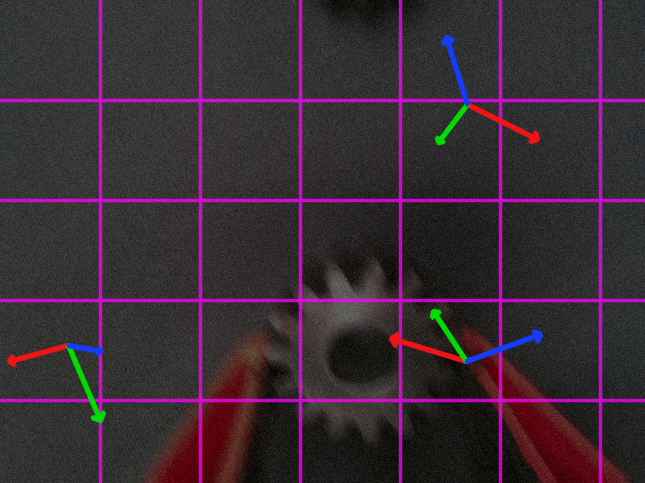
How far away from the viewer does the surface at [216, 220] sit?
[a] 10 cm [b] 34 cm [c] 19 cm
[a]
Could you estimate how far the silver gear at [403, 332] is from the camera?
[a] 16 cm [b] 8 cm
[b]
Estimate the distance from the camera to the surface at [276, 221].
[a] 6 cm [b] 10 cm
[b]
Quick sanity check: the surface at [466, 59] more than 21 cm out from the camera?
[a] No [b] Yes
[a]
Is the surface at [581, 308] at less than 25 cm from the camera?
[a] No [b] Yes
[b]
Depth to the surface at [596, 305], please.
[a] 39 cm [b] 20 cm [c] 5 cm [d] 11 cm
[d]
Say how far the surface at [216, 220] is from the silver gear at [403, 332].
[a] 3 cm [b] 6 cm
[b]
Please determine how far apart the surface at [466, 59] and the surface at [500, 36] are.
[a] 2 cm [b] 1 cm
[b]
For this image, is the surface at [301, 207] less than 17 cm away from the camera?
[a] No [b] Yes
[b]
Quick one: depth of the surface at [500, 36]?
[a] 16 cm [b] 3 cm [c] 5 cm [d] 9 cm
[d]
